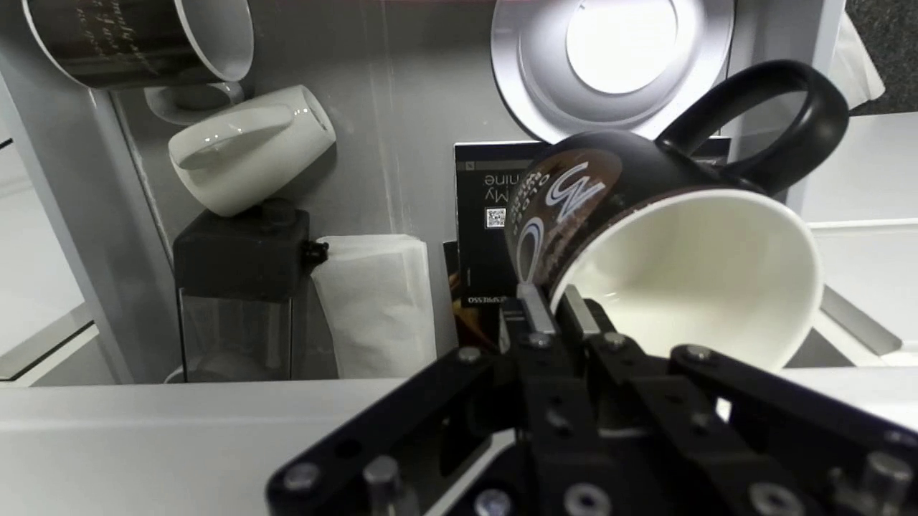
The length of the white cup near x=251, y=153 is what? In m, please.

0.112 metres

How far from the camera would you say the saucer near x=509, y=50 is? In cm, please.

35.7 centimetres

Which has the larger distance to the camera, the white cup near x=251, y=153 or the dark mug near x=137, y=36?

the white cup

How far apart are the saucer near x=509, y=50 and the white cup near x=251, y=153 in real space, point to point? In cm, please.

19.8 centimetres

